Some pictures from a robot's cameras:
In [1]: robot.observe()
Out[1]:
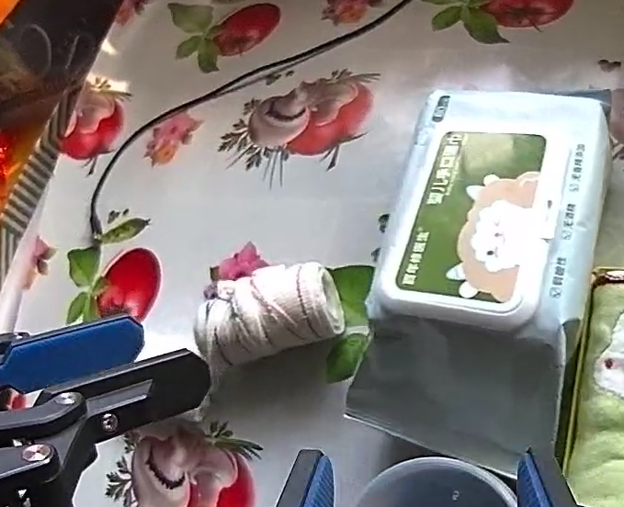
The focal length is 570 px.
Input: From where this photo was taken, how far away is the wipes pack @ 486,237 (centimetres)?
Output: 21.0cm.
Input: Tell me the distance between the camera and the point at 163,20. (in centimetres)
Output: 51.1cm.
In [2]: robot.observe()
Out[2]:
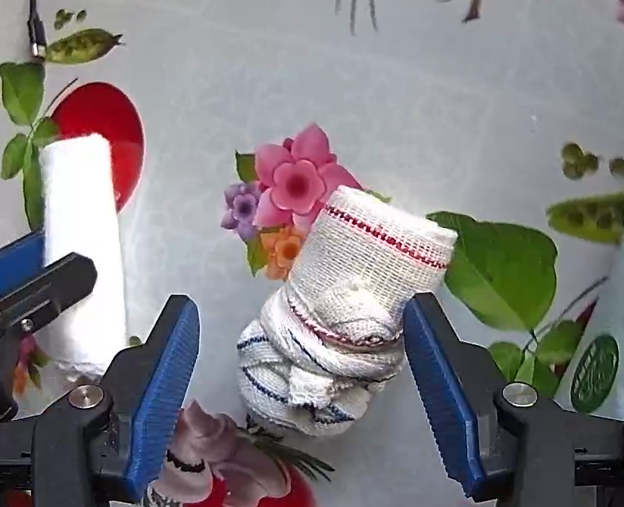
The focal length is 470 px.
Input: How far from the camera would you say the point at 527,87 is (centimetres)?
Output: 14.0cm.
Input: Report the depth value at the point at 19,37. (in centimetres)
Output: 20.6cm.
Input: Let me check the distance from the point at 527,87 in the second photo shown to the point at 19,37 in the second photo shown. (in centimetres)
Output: 26.0cm.
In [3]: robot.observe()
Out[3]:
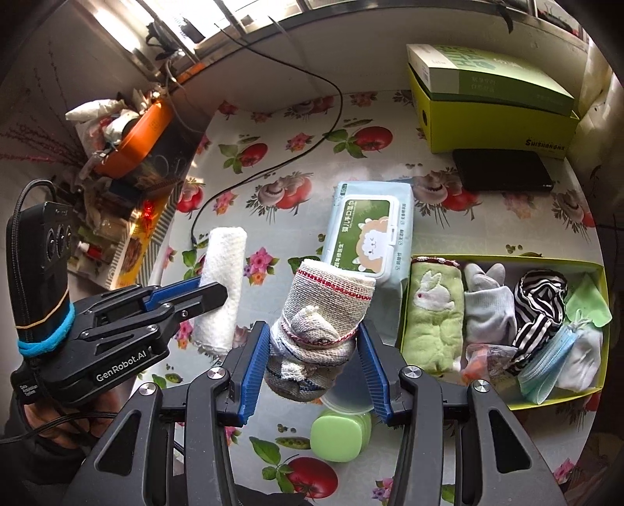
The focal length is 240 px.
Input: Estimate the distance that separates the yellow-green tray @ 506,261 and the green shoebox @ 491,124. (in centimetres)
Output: 19.7cm.
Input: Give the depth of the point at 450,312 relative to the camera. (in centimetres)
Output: 19.4cm.
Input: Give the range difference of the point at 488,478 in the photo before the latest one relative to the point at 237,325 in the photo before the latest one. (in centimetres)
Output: -10.8cm.
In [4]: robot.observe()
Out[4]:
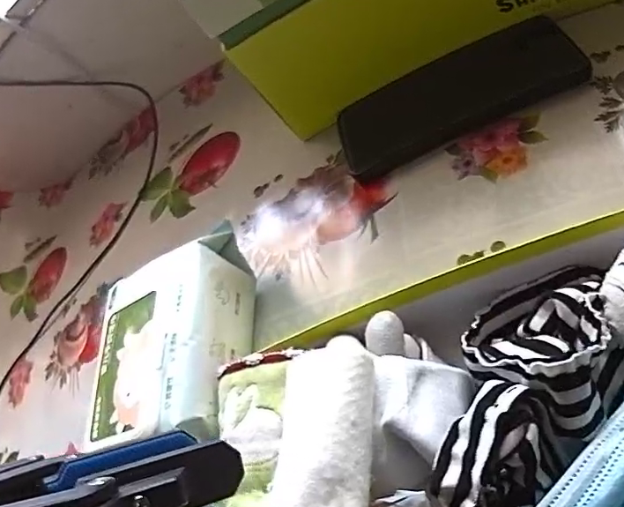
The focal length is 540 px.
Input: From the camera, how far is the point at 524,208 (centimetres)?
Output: 26.4cm.
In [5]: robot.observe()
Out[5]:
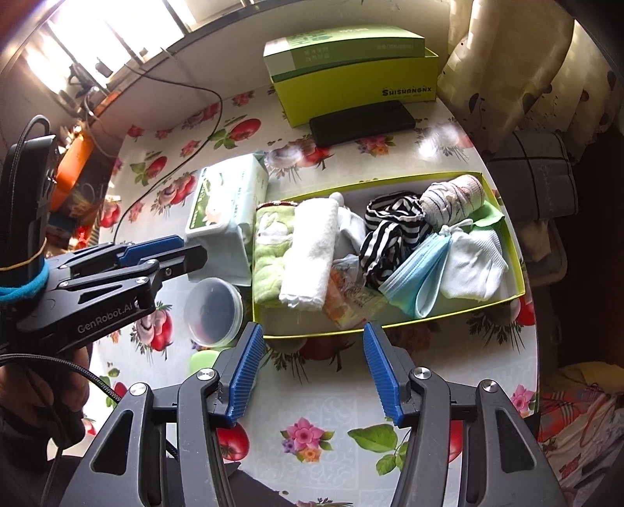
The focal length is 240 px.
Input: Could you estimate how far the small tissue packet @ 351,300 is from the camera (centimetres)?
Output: 21.7cm.
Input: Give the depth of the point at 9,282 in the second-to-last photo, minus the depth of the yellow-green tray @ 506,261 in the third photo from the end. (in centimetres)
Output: 40.4cm.
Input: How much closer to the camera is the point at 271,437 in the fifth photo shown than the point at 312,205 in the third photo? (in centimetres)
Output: 12.8cm.
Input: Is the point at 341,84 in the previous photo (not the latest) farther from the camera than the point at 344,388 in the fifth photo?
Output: Yes.
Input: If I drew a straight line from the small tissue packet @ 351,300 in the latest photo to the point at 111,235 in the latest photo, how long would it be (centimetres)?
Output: 54.8cm.
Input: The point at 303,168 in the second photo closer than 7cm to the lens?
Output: No.
